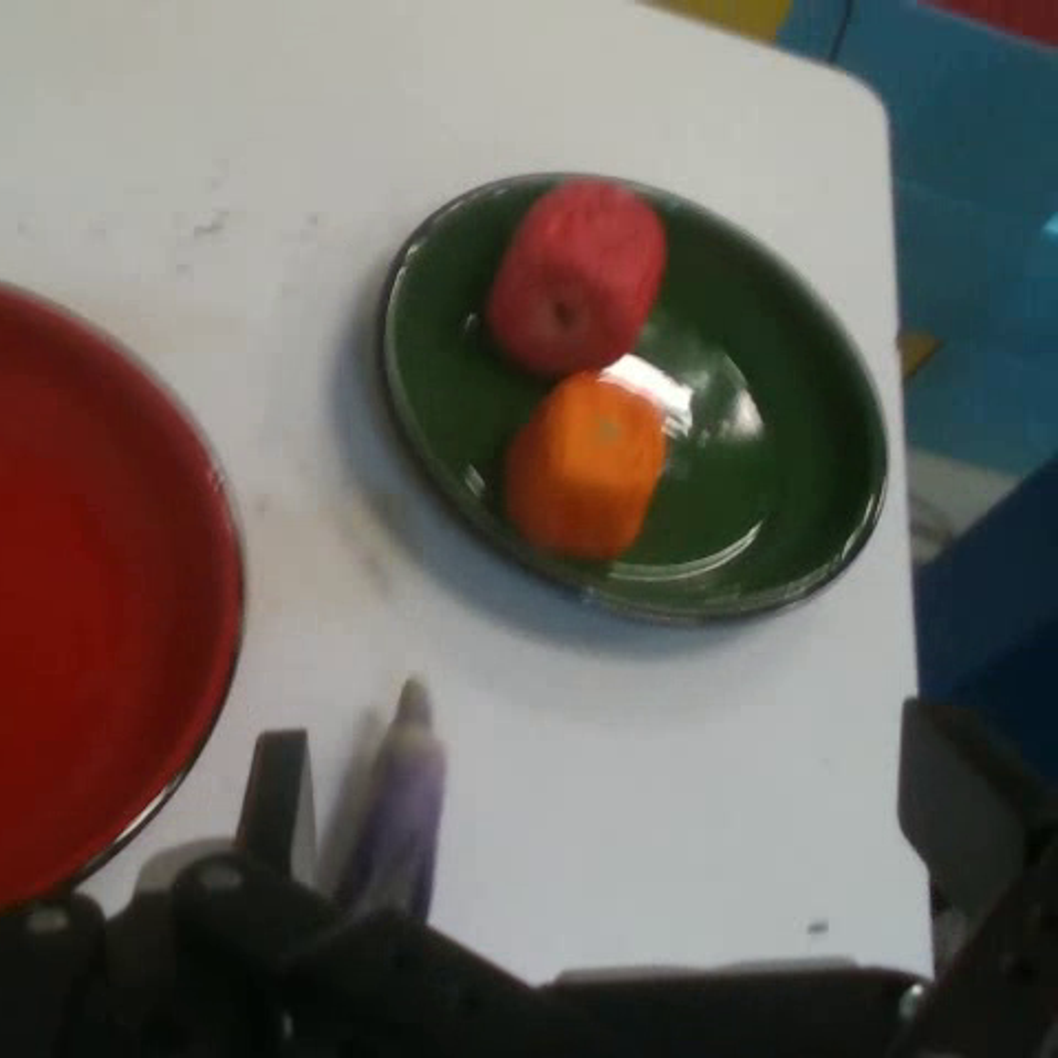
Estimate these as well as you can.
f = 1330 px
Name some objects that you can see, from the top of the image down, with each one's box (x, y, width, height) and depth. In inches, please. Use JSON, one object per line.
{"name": "green plate", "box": [379, 174, 507, 448], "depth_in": 22.7}
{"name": "orange toy fruit", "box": [505, 373, 161, 187], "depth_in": 19.6}
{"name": "purple toy eggplant", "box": [335, 679, 112, 242], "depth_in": 16.2}

